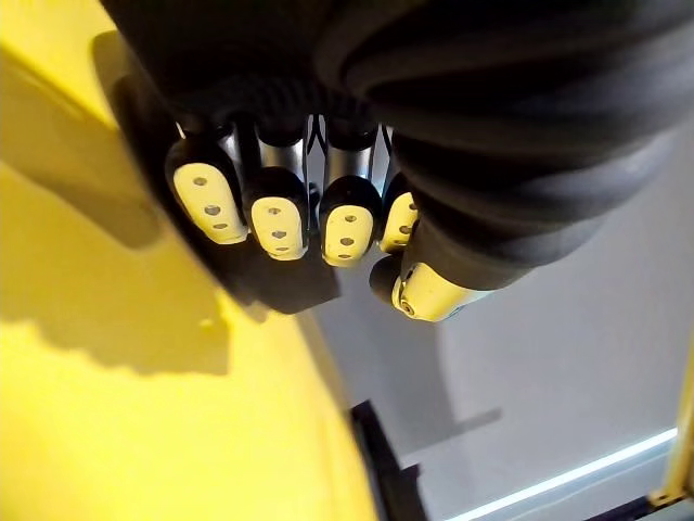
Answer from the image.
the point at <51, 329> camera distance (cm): 6.7
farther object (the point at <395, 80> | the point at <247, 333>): point at <247, 333>
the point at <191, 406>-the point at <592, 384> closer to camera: point at <191, 406>
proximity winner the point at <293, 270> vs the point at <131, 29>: point at <131, 29>
